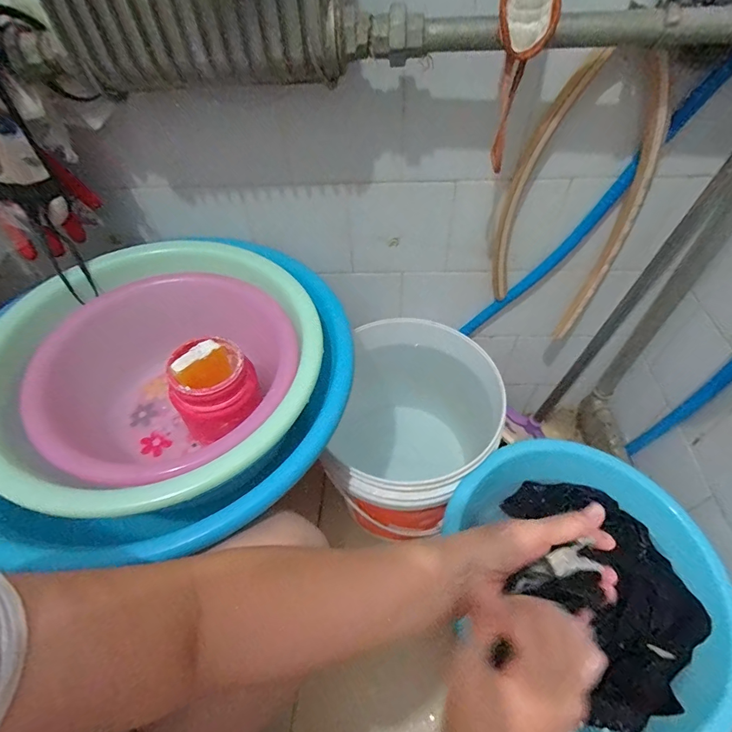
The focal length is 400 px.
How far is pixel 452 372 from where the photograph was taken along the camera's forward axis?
75.5 centimetres

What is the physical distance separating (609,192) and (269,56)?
1.457ft

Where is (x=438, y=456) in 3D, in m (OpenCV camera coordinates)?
(0.150, 0.186, 0.825)

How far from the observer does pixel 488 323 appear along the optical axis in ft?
2.391

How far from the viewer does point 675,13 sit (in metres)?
0.346

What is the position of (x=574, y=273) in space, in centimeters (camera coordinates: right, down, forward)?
(33.3, -14.9, 64.3)

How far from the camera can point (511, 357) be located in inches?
31.54

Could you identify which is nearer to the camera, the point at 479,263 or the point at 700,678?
the point at 700,678

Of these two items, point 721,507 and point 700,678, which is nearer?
point 700,678

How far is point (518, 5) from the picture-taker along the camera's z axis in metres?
0.348

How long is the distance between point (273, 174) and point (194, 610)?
0.499 metres

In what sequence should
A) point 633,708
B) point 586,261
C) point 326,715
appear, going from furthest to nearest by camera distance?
point 326,715, point 586,261, point 633,708

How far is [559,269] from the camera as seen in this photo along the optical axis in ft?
2.106

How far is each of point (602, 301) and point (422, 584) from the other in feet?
1.962

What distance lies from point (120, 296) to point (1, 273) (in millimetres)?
157

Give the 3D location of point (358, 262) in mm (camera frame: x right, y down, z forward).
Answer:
(-13, -169, 654)

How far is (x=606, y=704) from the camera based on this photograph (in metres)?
0.435

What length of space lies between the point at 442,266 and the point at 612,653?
55.2 centimetres

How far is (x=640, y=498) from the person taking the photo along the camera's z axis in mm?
560

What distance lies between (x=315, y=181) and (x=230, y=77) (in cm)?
17.0

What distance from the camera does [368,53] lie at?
0.378 meters

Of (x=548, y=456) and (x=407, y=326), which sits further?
(x=407, y=326)

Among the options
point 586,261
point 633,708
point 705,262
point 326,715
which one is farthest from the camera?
point 326,715
